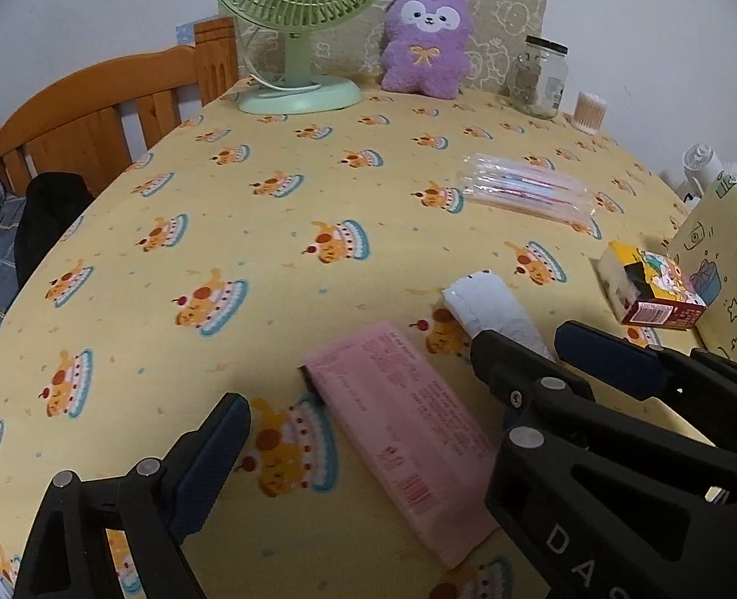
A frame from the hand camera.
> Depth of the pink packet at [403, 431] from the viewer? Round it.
4 inches
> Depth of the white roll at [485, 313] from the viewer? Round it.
5 inches
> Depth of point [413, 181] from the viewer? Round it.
10 inches
